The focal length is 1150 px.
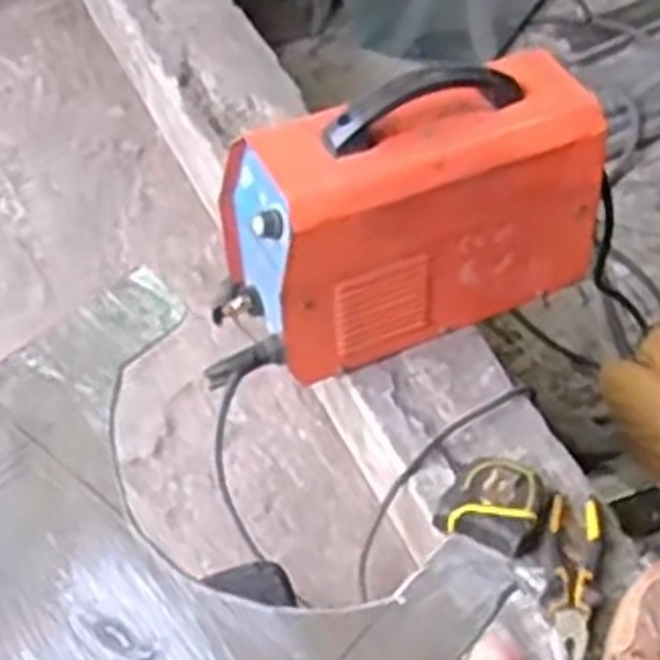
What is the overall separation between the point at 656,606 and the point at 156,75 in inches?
36.42

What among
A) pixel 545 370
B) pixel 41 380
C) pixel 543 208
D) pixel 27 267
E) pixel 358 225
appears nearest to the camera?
pixel 41 380

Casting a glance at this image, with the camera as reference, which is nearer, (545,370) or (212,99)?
(212,99)

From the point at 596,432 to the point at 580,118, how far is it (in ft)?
1.840

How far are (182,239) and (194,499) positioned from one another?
0.383 meters

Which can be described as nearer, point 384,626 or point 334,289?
point 384,626

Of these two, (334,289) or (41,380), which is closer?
(41,380)

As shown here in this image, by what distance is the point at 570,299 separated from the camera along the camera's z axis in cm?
170.2

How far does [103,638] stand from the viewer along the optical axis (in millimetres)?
341

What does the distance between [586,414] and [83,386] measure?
1181 mm

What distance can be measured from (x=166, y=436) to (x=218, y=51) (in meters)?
0.529

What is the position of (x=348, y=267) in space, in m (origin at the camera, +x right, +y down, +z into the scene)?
(0.016, -0.053, 1.001)

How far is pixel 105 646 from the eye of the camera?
0.340 meters

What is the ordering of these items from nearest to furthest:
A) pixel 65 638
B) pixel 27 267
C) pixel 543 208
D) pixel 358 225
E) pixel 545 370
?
pixel 65 638 → pixel 358 225 → pixel 543 208 → pixel 27 267 → pixel 545 370

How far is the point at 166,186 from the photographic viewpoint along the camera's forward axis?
4.789 ft

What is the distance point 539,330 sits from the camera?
65.63 inches

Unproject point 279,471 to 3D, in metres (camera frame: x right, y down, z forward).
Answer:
(-0.051, 0.142, 1.158)

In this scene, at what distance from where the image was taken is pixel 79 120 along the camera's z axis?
5.177 ft

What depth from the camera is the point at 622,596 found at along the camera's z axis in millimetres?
891

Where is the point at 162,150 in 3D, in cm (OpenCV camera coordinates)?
(-21.0, -22.6, 150.8)

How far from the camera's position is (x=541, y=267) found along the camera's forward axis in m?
1.126

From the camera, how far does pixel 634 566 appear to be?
0.931 meters

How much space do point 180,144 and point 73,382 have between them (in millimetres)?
1102
